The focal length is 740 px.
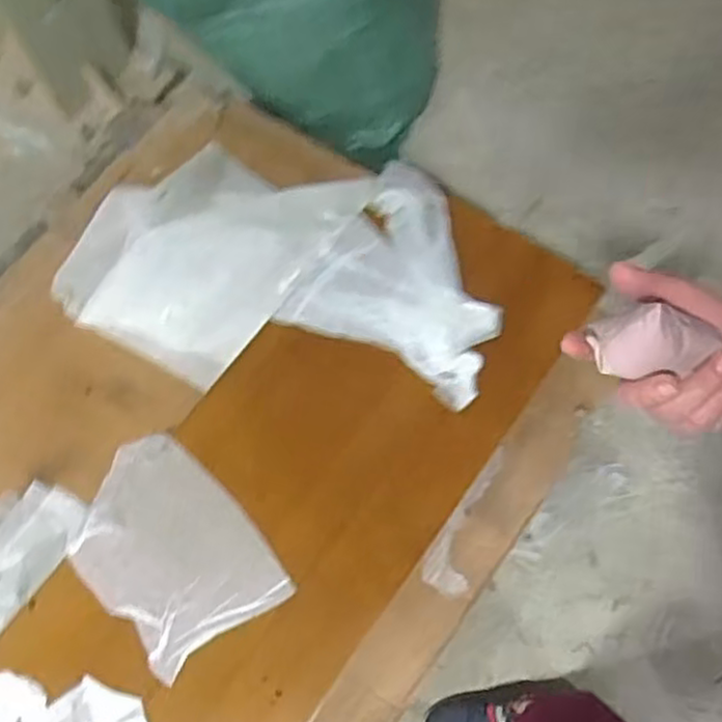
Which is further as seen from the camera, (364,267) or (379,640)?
(364,267)

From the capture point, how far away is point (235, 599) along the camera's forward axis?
3.252 feet

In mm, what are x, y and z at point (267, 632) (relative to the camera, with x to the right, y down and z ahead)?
(-124, 360, 980)

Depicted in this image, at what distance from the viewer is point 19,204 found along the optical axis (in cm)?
148.6

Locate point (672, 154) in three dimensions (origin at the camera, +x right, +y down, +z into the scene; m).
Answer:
(0.608, -0.404, 1.441)

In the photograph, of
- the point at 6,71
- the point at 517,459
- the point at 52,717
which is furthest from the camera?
the point at 6,71

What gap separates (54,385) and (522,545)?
78.2cm

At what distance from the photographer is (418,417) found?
3.474ft

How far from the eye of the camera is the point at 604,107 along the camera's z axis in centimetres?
159.1

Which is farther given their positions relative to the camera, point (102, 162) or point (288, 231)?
point (102, 162)

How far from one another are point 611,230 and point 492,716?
2.832 ft

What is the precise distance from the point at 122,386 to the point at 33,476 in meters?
0.195

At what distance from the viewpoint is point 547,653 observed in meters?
1.135

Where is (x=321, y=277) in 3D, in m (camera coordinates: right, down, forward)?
(-0.063, -0.132, 1.165)

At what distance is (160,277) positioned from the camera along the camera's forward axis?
1176mm

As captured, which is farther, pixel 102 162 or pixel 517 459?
pixel 102 162

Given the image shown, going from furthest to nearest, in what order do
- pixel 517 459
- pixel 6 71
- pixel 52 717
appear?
pixel 6 71, pixel 517 459, pixel 52 717

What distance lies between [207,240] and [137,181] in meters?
0.250

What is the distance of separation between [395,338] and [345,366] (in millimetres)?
103

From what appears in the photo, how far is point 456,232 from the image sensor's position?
116.2 centimetres

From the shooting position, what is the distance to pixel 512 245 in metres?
1.157

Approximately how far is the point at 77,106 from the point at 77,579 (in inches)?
37.06

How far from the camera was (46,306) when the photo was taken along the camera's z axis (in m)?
1.227
